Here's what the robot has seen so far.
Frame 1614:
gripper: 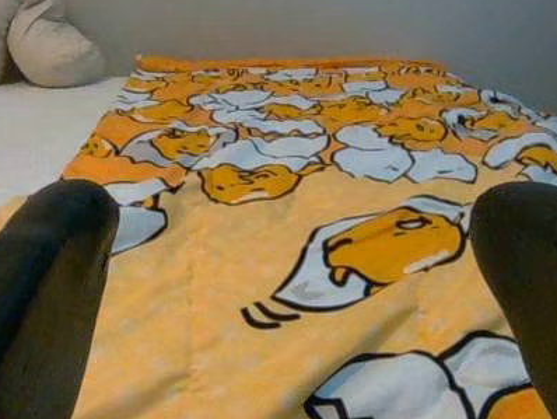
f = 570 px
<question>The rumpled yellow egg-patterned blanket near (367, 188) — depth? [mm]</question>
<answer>647 mm.</answer>
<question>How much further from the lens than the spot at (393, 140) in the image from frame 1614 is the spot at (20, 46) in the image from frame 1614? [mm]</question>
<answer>386 mm more distance.</answer>
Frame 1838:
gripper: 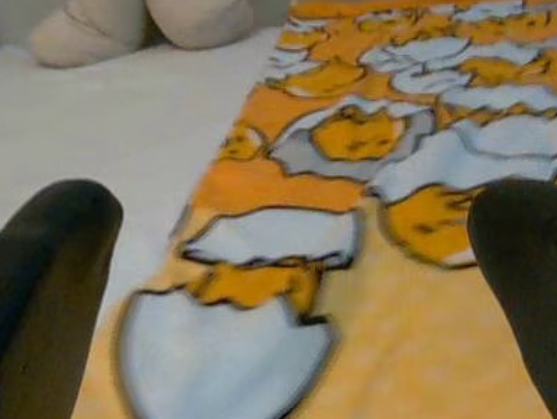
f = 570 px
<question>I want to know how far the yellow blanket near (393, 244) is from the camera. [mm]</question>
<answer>Approximately 401 mm.</answer>
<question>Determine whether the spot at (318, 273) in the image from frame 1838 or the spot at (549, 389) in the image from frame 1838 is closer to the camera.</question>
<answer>Closer: the spot at (549, 389) in the image from frame 1838</answer>
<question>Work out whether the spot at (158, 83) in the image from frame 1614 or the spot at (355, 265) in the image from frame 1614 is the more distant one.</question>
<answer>The spot at (158, 83) in the image from frame 1614 sits farther back.</answer>
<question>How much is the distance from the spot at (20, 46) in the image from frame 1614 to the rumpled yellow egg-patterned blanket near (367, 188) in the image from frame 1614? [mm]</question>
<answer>Looks like 921 mm.</answer>
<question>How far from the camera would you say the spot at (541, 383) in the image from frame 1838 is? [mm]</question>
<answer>Looks like 90 mm.</answer>
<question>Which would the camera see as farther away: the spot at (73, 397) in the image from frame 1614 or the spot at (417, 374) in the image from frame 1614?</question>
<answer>The spot at (417, 374) in the image from frame 1614 is the more distant one.</answer>
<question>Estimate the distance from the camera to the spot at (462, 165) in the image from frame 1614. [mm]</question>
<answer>707 mm or so.</answer>
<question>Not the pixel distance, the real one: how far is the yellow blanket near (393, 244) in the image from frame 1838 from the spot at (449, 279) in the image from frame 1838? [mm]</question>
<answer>approx 50 mm</answer>
